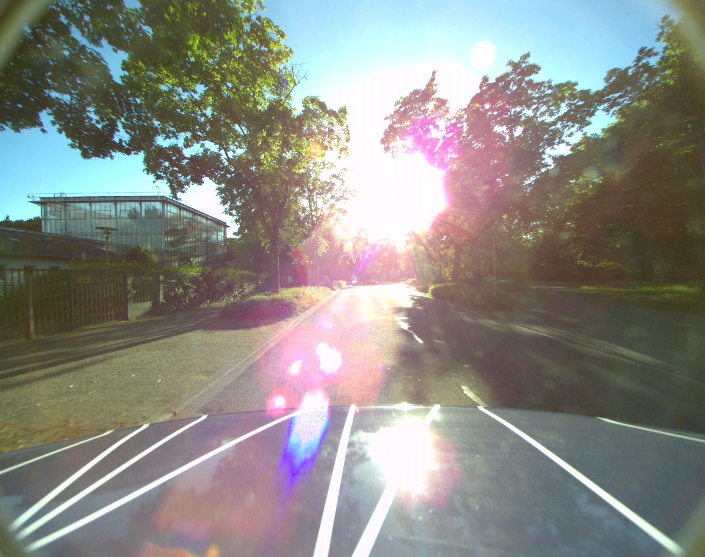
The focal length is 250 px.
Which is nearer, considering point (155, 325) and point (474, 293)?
point (155, 325)

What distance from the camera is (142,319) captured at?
8963mm

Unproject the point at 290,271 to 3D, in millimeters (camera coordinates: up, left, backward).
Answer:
(1308, 8486, -33337)

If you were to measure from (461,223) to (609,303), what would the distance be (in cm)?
799

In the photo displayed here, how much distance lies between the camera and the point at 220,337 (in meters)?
6.94

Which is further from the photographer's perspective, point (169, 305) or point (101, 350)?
point (169, 305)

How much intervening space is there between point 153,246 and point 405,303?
3634 centimetres

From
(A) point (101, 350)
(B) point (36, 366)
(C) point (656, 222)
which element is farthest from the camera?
(C) point (656, 222)

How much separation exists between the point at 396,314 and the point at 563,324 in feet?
17.4

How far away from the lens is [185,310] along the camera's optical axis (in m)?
11.1

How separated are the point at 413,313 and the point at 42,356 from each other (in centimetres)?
1043

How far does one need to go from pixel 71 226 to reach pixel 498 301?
4631cm

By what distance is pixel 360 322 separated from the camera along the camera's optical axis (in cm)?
869

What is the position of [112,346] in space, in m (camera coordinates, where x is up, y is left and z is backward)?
(-1.57, 5.80, -5.95)

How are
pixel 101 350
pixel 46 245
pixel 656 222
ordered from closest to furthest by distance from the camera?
pixel 101 350 → pixel 656 222 → pixel 46 245

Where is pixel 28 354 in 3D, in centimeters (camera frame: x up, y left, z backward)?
(-154, 683, -520)

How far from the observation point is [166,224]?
30.9 metres

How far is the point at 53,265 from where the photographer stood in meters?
20.8

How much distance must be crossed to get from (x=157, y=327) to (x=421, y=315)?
9342 millimetres

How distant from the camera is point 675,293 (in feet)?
38.4

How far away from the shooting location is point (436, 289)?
61.3ft

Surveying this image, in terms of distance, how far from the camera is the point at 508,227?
25103mm
